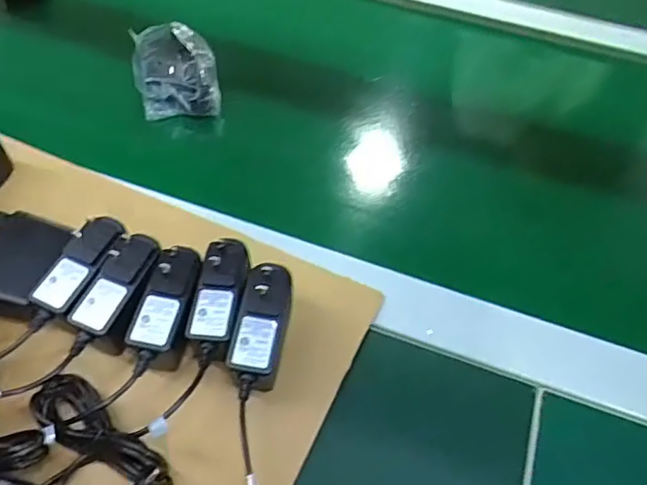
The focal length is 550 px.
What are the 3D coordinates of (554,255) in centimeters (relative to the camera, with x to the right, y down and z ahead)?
(60.1, 3.4, 140.9)

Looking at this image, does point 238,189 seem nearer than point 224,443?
No

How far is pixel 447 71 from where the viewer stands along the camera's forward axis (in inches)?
50.42

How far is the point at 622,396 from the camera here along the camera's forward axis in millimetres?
368

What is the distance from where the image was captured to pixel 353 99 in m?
1.594

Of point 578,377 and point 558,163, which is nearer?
point 578,377

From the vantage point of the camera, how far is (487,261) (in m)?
1.682

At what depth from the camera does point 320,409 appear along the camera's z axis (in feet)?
1.091

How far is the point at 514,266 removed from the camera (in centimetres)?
158.1

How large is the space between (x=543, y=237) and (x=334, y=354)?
4.037 ft

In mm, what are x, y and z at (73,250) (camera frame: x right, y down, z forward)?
(-160, 5, 351)

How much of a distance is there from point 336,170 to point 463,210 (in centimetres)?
46.7

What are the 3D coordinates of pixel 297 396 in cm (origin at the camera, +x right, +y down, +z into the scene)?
(-1.6, 9.6, 34.0)

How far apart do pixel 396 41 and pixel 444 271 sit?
0.854m

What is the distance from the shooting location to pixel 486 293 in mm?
1737

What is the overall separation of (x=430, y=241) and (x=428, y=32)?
806mm

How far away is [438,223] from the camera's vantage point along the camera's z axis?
182.6cm

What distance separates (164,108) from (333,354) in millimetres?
301

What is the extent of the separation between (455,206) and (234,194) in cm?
85.7

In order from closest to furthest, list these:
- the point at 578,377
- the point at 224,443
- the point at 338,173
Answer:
the point at 224,443, the point at 578,377, the point at 338,173

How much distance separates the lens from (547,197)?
4.531 ft

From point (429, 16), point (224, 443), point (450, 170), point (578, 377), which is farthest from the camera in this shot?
point (450, 170)

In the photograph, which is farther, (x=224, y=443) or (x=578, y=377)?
(x=578, y=377)
